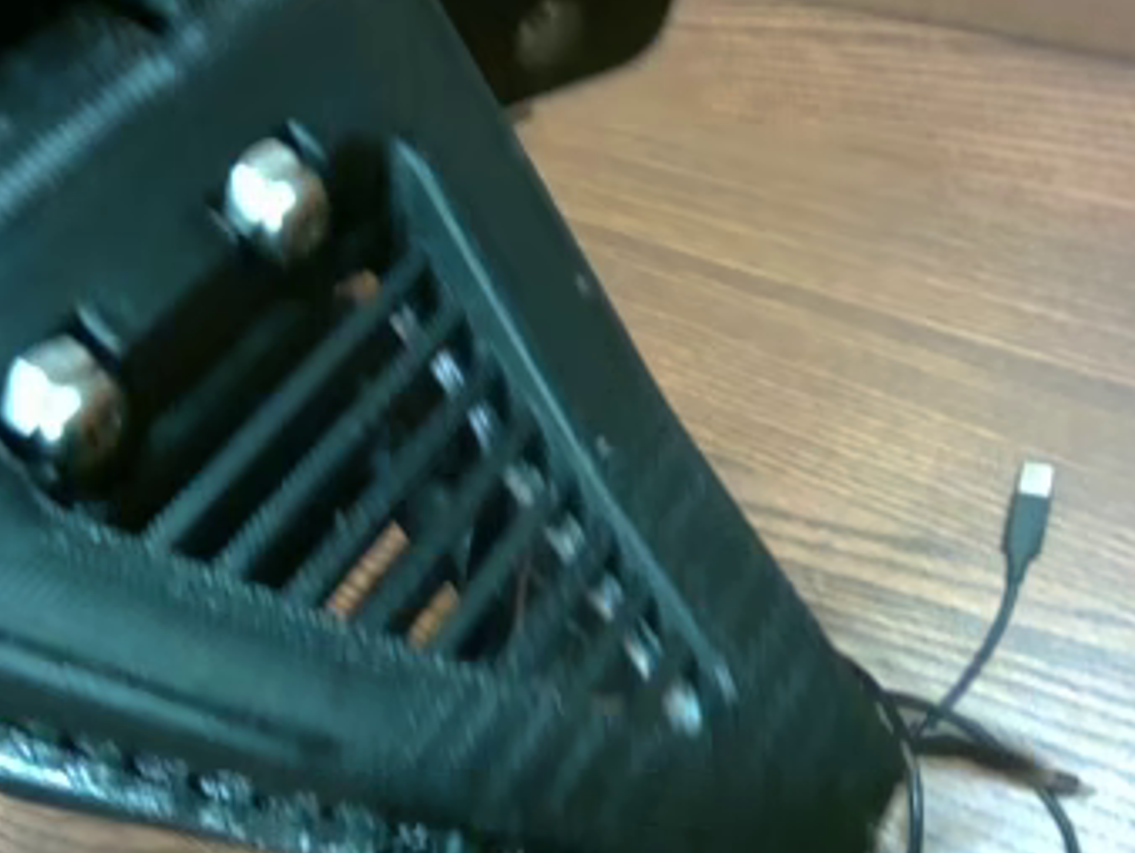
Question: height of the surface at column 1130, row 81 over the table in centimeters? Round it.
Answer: Its height is 0 cm.

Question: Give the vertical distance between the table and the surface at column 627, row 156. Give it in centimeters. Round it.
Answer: It's 0 cm up.

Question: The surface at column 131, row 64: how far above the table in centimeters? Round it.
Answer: It's 42 cm up.

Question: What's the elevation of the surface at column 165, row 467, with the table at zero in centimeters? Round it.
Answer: Its height is 41 cm.

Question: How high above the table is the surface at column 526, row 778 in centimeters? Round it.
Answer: Its height is 39 cm.

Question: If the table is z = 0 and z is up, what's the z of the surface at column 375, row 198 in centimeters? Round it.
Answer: Its height is 41 cm.

